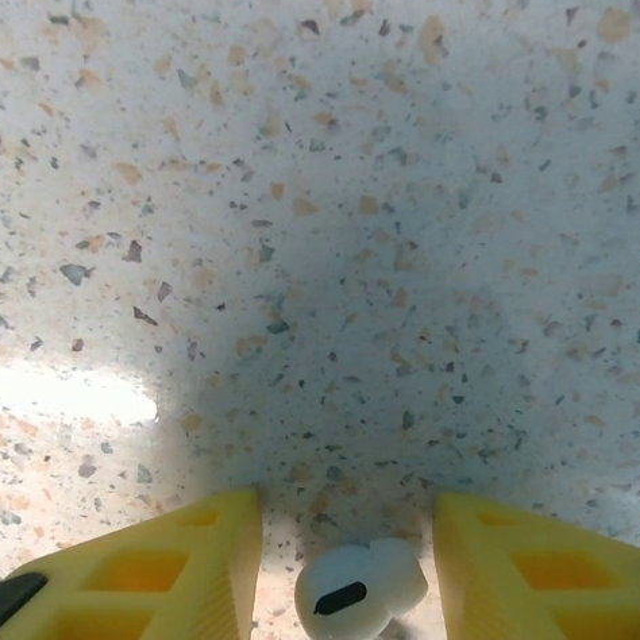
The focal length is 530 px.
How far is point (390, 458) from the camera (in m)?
0.09
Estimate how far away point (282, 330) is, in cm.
8.3
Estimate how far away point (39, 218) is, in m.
0.08
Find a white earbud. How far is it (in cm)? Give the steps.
Pixel: (350, 593)
Opposite edges: (297, 612), (420, 571)
Size in the image = √((420 - 297)² + (612 - 571)²) = 130 px
True size ≈ 2.2 cm
Depth = focal length · true size / size in the image = 530 · 2.2 / 130 = 9.0 cm
